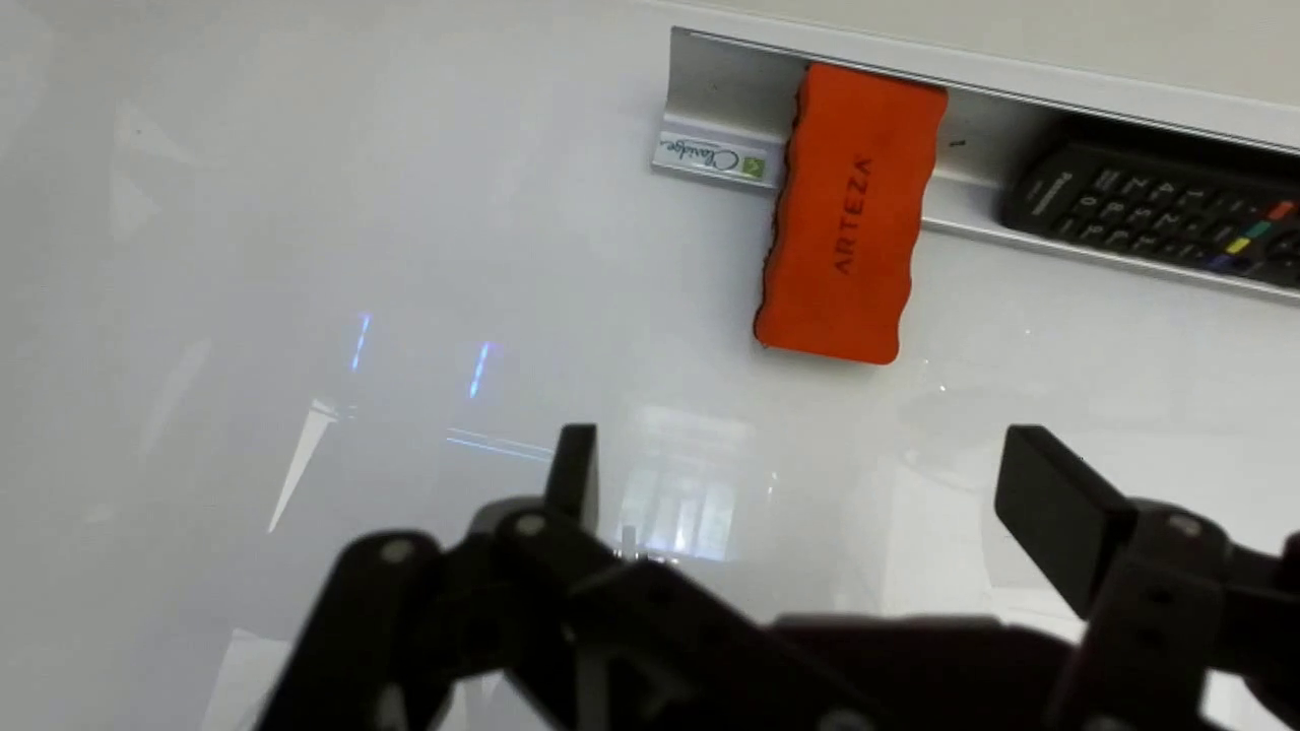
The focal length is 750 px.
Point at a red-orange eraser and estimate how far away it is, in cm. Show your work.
Location: (859, 153)
Endpoints: (822, 354), (876, 76)
Apparent size = sqrt((876 - 822)^2 + (354 - 76)^2) = 283 px
Real size ≈ 11.0 cm
Distance = focal length * real size / apparent size = 750 * 11.0 / 283 = 29.2 cm
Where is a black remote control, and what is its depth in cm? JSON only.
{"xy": [1175, 199], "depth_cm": 29.6}
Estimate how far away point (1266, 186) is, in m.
0.284
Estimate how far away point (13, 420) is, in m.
0.319
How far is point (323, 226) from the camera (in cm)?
34.3
